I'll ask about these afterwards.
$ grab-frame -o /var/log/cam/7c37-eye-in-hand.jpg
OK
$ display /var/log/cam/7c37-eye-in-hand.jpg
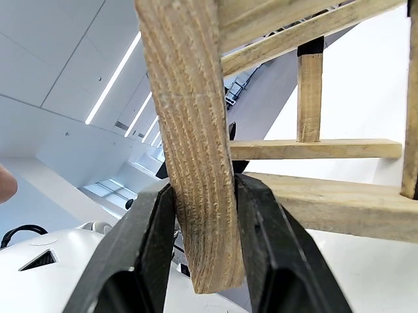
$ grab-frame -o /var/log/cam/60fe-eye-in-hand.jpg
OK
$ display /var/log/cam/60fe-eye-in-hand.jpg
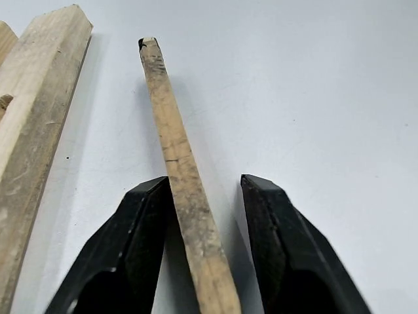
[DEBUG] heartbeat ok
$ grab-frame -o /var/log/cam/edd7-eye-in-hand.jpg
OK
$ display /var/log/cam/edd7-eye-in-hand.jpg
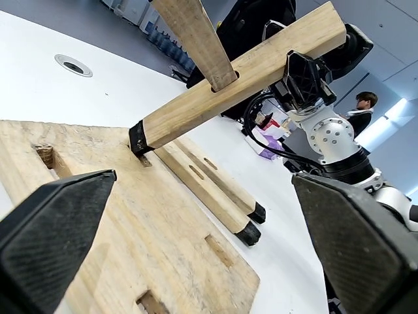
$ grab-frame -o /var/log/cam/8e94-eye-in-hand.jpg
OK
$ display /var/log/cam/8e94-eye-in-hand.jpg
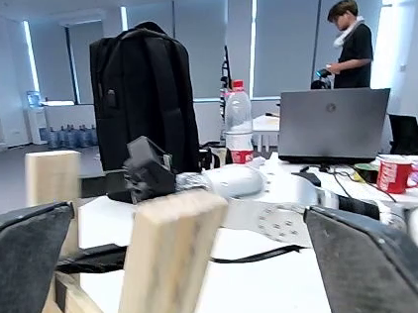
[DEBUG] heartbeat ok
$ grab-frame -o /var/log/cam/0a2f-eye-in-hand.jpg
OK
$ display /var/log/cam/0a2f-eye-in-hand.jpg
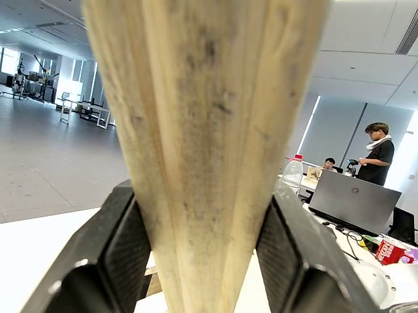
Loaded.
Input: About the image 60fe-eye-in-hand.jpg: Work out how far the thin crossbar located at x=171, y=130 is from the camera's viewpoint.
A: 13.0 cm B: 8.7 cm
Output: B
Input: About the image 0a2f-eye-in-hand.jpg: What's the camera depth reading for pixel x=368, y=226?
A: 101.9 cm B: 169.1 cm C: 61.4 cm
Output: A
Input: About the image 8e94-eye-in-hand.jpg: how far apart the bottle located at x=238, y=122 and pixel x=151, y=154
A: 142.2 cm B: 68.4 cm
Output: B
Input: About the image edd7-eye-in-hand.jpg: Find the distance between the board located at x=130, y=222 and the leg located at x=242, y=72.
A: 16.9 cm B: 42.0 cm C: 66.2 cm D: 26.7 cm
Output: A
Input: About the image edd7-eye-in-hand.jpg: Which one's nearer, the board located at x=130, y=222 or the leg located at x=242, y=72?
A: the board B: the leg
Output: A
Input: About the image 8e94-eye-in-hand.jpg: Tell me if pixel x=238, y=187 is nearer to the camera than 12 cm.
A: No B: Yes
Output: A
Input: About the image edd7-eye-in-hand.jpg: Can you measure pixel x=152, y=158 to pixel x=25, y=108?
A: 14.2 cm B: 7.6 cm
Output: A
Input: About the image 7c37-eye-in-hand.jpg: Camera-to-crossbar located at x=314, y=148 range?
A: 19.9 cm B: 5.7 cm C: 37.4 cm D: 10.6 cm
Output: A
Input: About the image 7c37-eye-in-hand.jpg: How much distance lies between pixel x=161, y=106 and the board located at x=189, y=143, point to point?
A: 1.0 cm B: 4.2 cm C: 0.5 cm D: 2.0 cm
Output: D
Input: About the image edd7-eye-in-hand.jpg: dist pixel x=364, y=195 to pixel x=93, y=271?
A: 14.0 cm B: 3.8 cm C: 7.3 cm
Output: A
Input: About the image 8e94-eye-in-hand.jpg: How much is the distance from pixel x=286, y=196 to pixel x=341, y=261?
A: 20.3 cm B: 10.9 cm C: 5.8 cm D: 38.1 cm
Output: A
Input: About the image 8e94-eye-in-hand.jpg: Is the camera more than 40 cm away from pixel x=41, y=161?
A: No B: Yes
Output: A
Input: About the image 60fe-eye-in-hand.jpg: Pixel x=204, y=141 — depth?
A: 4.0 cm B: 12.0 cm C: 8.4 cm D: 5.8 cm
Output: B
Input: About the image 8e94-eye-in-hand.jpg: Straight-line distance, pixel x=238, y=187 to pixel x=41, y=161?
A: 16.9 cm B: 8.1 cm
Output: A
